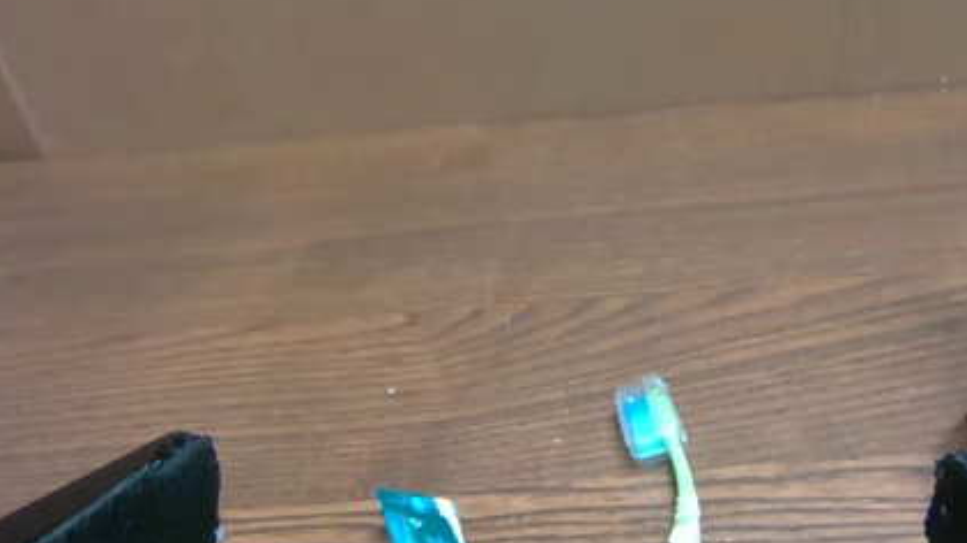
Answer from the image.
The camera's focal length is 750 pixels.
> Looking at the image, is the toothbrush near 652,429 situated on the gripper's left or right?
right
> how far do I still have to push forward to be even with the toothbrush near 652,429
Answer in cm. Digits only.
16.3
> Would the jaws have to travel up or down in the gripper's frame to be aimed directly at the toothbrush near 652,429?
down
